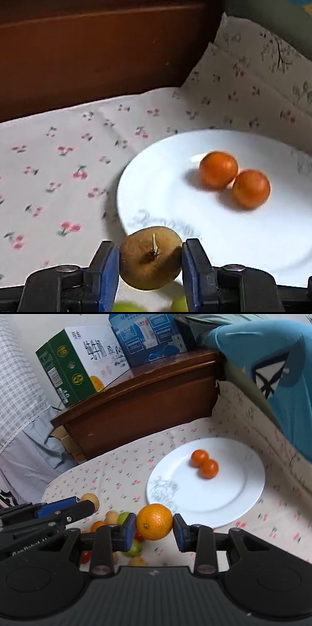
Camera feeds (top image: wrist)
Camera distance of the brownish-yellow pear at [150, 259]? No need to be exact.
15 centimetres
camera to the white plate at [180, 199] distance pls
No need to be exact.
35 centimetres
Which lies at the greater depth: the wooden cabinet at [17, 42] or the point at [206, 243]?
the wooden cabinet at [17, 42]
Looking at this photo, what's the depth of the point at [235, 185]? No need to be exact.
35 centimetres
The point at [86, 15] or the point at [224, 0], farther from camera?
the point at [224, 0]
